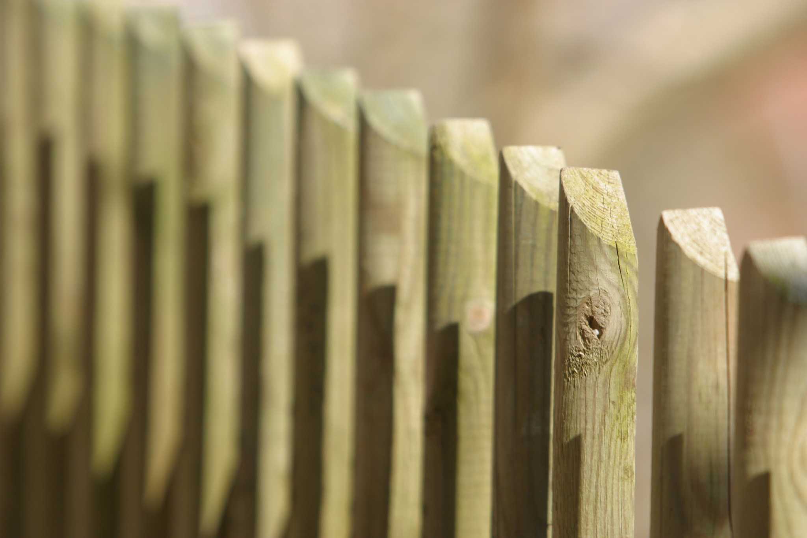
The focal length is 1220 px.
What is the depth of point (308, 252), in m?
0.839
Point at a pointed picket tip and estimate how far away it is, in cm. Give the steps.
Location: (599, 204)
Opposite edges: (572, 168), (635, 251)
Size in pixels = sqrt((635 - 572)^2 + (251 - 168)^2) = 104 px
Actual size: about 5.5 cm
Depth = focal length * actual size / size in pixels = 1220 * 5.5 / 104 = 64.5 cm
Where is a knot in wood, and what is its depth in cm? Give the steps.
Location: (589, 336)
Opposite edges: (575, 379), (602, 289)
Size in pixels = sqrt((602 - 575)^2 + (379 - 289)^2) = 94 px
Actual size: about 5.0 cm
Depth = focal length * actual size / size in pixels = 1220 * 5.0 / 94 = 64.9 cm
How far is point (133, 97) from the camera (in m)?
0.968
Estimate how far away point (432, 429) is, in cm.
75.6
